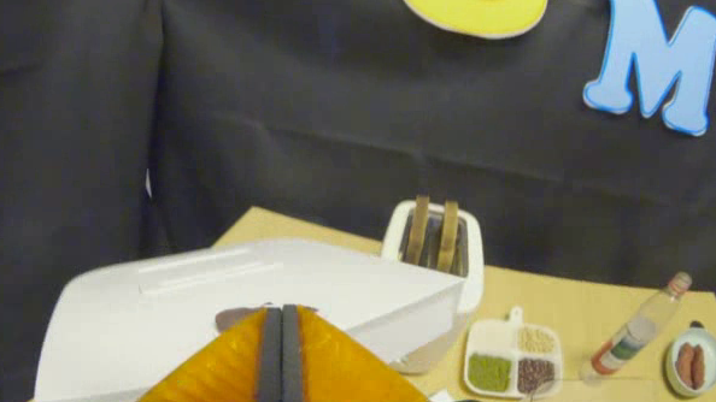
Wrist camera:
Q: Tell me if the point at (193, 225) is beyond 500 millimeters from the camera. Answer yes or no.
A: yes
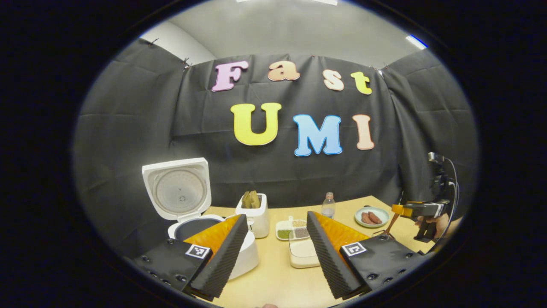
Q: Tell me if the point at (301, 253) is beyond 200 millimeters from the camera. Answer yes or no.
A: yes
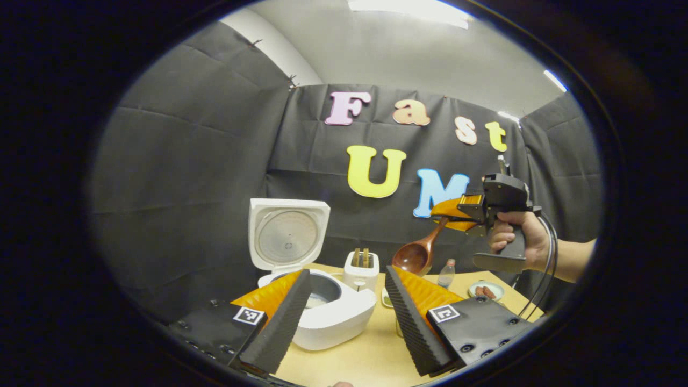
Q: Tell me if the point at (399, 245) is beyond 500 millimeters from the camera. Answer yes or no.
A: yes
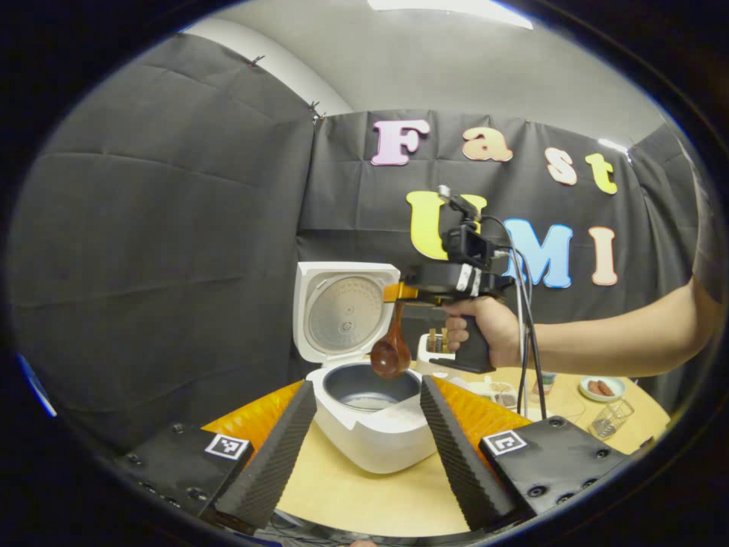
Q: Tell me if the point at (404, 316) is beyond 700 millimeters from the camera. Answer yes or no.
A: yes
